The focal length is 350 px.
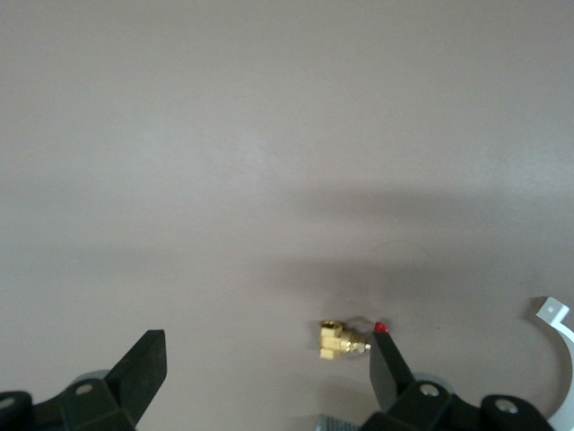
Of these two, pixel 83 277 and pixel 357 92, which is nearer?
pixel 357 92

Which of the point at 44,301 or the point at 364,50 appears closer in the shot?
the point at 364,50

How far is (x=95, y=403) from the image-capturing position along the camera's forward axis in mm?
99

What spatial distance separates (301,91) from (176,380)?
367mm

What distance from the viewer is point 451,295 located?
0.383m

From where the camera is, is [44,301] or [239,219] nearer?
[239,219]

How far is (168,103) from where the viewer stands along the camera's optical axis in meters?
0.384

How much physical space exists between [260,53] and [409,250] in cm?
26.7

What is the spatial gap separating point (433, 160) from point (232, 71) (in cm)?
23.6

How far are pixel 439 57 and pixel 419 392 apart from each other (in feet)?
1.170

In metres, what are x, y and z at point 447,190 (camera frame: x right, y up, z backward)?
(0.169, 0.031, -0.372)

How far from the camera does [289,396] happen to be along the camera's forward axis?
40.9 cm

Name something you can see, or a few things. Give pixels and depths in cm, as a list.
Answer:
- red-handled brass valve (341,339): 37.2 cm

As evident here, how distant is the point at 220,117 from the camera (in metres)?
0.381

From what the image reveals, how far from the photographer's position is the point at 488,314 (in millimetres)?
382

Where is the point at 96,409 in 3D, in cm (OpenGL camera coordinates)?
(-5.4, -5.3, -9.6)

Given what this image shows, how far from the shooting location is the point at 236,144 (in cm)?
38.3

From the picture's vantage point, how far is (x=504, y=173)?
1.199 ft
